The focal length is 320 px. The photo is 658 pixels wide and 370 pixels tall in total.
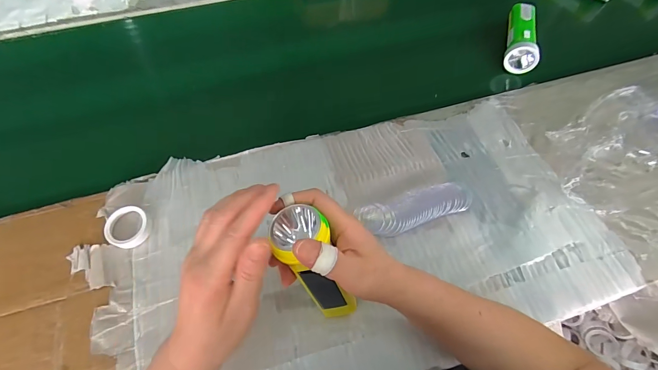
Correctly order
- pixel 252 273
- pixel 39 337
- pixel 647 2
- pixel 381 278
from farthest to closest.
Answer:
pixel 647 2, pixel 39 337, pixel 381 278, pixel 252 273

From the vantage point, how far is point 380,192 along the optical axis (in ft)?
1.47

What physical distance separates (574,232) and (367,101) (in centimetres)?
53.7

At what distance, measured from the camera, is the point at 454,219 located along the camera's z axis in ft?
1.44

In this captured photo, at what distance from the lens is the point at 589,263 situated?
414 millimetres

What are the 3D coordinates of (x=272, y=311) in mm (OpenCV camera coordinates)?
(-66, 150, 383)

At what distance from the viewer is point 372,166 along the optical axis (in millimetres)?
466

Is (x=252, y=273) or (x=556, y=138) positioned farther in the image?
(x=556, y=138)

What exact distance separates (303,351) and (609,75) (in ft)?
1.98

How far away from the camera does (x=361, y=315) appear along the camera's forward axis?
0.38 meters

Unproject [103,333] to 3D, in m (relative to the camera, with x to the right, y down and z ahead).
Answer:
(-0.257, 0.170, 0.369)

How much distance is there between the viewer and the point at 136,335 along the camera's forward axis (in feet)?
1.21

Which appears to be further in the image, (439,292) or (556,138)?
(556,138)

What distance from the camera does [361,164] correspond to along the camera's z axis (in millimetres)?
467

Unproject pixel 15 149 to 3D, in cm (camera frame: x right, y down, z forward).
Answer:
(-55.5, -6.3, 57.3)

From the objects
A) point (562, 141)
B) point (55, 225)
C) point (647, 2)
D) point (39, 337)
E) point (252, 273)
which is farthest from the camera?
point (647, 2)

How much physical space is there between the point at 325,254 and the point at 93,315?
1.033 ft

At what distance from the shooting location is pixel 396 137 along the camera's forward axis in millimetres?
489

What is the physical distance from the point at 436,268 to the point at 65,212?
19.35 inches

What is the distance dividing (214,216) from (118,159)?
0.61m

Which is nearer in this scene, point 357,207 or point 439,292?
point 439,292

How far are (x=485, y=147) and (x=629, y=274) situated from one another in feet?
0.77

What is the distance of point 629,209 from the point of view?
1.456 feet
